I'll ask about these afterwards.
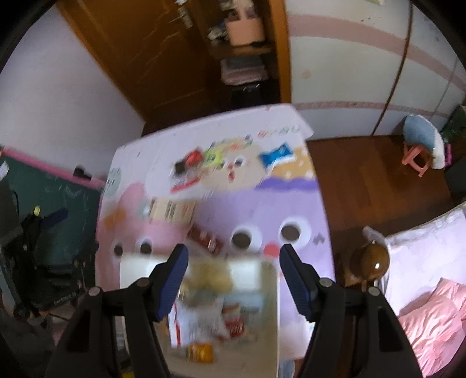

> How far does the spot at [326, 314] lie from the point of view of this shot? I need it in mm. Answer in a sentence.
The range from the camera to the spot at [326, 314] is 54 millimetres.
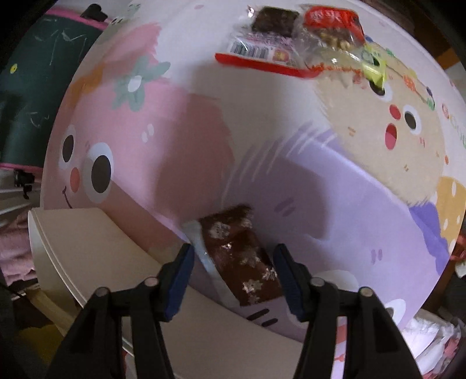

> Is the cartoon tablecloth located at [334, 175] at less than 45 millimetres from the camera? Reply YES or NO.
NO
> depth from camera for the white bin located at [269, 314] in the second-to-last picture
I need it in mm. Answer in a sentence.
The estimated depth of the white bin located at [269, 314] in the second-to-last picture from the camera is 270 millimetres.
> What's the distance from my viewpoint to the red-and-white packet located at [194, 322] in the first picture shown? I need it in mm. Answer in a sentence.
The camera sees the red-and-white packet located at [194, 322] in the first picture shown at a depth of 233 millimetres.
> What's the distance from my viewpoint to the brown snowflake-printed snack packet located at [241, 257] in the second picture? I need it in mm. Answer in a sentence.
The range from the camera to the brown snowflake-printed snack packet located at [241, 257] in the second picture is 116 millimetres.
